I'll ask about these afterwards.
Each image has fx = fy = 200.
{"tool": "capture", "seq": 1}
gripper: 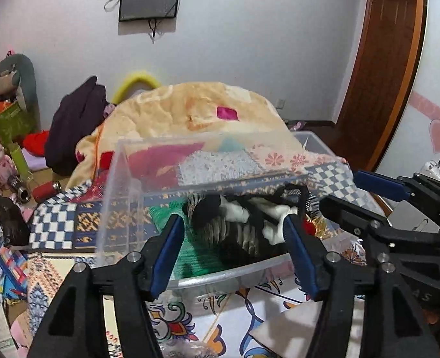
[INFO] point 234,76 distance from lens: 1.469 meters
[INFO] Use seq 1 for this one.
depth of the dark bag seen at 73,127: 0.569 meters
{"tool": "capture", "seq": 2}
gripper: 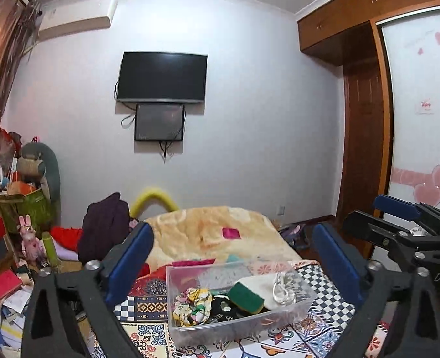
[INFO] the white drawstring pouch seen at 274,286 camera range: 0.317 meters
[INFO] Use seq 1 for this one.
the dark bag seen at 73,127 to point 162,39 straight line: 0.966 meters
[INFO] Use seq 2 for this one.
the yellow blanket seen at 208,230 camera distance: 0.911 meters
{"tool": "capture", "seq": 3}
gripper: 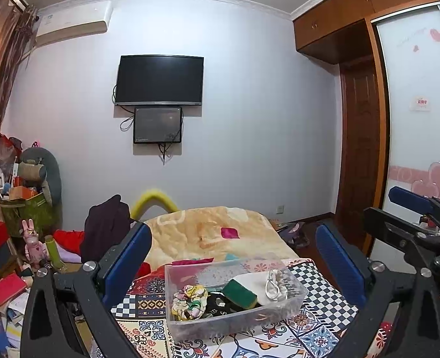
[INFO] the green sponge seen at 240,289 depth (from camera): 0.324 meters
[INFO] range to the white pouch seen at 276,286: 0.324 meters
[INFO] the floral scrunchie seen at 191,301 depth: 0.301 meters
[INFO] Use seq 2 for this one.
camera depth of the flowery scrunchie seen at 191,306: 0.278 meters
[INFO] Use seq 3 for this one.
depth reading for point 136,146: 1.548 meters
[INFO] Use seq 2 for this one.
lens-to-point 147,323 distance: 0.293 meters
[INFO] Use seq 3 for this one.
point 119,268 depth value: 0.078 meters
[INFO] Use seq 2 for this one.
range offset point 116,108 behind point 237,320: 1.166 meters
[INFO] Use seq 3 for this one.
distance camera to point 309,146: 2.059 meters
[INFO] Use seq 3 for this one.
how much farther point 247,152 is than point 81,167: 0.425 meters
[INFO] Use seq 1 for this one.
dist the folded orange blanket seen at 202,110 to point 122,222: 0.600 meters
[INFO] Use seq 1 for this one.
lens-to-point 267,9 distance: 1.119 meters
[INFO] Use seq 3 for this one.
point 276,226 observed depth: 1.708 meters
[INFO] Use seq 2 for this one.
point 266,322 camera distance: 0.269 meters
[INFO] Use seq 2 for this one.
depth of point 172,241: 0.846 meters
